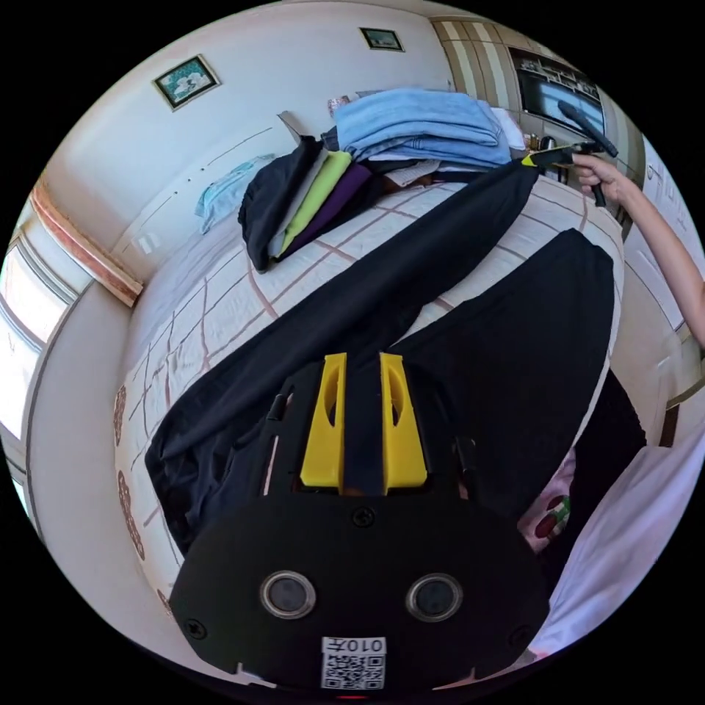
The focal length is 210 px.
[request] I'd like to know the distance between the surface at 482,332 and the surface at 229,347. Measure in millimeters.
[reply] 499 mm
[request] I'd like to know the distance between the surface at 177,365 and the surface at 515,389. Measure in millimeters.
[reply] 789 mm
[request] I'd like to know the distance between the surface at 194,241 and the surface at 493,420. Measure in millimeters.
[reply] 1950 mm
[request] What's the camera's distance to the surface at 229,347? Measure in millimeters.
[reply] 427 mm
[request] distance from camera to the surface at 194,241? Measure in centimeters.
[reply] 114.8 cm
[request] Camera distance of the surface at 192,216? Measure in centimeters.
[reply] 128.4 cm
